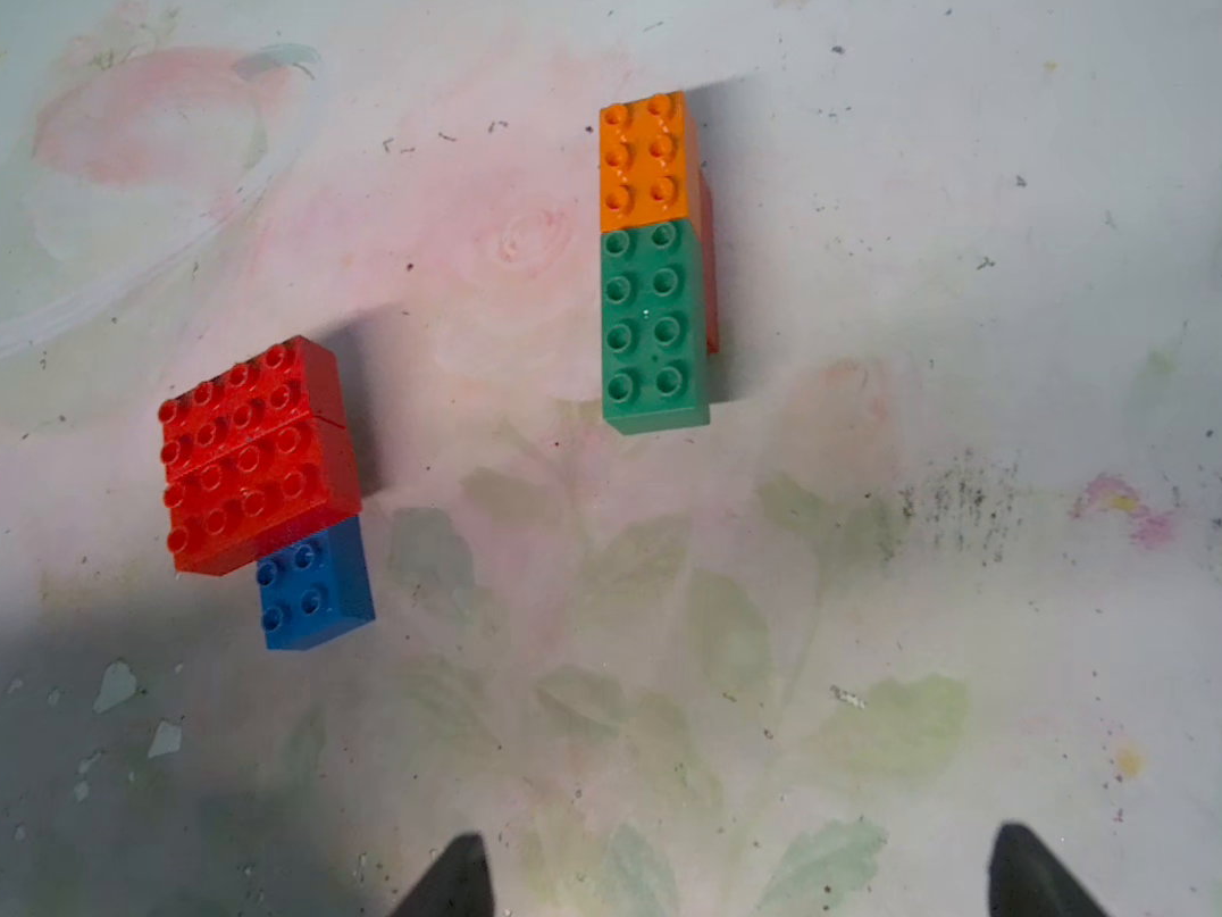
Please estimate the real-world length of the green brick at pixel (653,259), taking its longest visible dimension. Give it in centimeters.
roughly 6.4 cm
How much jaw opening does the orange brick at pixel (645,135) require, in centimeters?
roughly 3.4 cm
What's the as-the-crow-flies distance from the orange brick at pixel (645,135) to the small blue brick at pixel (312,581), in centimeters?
roughly 19.5 cm
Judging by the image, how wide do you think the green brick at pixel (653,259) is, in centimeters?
roughly 3.4 cm
